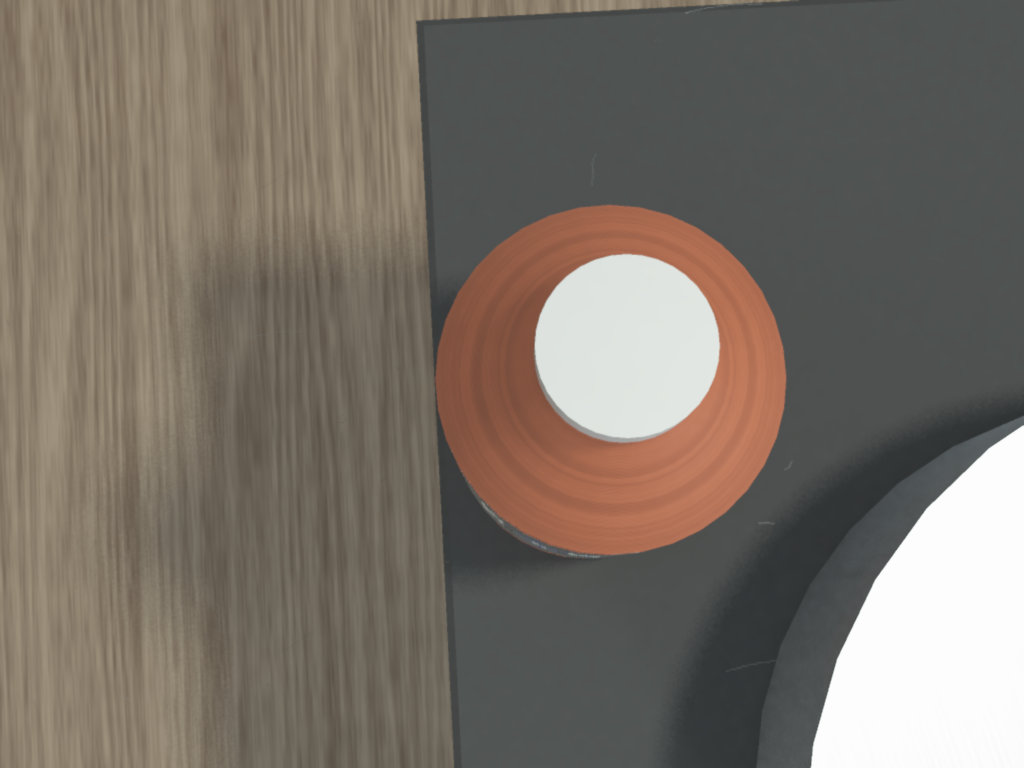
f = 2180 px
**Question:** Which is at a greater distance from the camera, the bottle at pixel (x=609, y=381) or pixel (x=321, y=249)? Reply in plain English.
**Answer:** Looks like pixel (x=321, y=249).

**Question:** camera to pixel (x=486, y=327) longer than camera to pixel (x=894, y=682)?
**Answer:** No.

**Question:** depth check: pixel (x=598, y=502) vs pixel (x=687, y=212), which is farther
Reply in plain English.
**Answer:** Pixel (x=687, y=212) is more distant.

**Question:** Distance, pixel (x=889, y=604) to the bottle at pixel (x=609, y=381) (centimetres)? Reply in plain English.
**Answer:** It's about 21.1 cm.

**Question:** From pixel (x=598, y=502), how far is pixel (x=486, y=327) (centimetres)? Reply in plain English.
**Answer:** Straight line: 3.8 cm.

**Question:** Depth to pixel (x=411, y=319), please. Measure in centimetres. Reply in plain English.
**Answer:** Estimated at 132.0 cm.

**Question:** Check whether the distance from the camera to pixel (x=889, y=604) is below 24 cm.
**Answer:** No.

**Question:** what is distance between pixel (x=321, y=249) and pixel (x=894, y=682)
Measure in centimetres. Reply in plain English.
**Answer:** ~82.7 cm

